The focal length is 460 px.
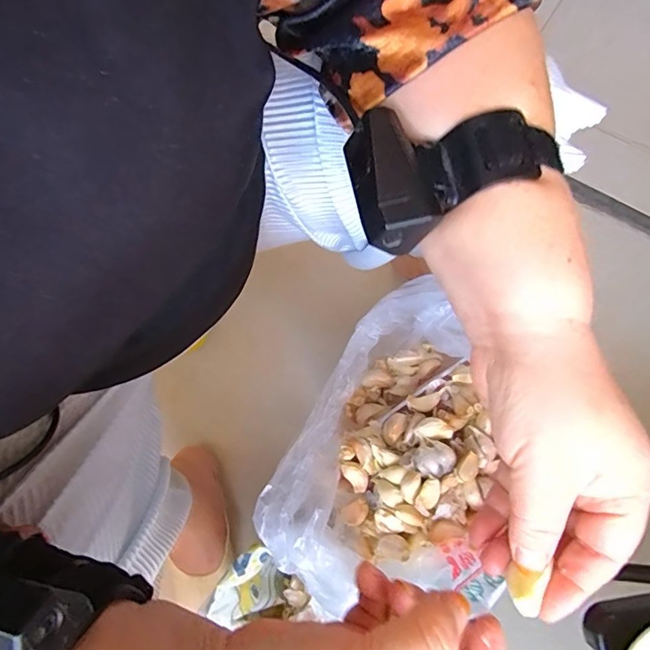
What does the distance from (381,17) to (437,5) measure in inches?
1.07

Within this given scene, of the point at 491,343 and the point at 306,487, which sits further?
the point at 306,487

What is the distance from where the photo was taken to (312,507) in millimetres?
387

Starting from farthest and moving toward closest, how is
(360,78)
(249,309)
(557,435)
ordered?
1. (249,309)
2. (360,78)
3. (557,435)

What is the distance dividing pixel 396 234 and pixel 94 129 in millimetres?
134

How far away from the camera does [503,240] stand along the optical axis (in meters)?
0.217

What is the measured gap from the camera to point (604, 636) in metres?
0.357

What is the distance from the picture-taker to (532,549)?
21.3cm

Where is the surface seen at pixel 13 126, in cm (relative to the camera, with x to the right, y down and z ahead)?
(-11.7, -7.4, 17.1)

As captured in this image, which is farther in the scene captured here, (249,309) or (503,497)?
(249,309)

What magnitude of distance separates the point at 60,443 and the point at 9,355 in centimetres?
16.0

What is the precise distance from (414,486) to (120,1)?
1.198ft

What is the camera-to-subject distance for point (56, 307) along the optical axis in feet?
0.678

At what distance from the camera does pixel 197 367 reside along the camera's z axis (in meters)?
0.702

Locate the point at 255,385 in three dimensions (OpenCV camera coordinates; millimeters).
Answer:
(-105, 92, 695)

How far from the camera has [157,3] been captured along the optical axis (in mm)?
173

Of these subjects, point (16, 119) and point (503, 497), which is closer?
point (16, 119)

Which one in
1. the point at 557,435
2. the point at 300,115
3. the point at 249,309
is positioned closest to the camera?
the point at 557,435

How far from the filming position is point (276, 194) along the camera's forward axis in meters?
0.396

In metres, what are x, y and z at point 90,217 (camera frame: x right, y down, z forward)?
(-0.101, -0.046, 0.197)

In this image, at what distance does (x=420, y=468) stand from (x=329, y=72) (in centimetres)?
30.3

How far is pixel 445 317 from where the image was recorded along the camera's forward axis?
392mm

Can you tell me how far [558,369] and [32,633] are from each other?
223 millimetres
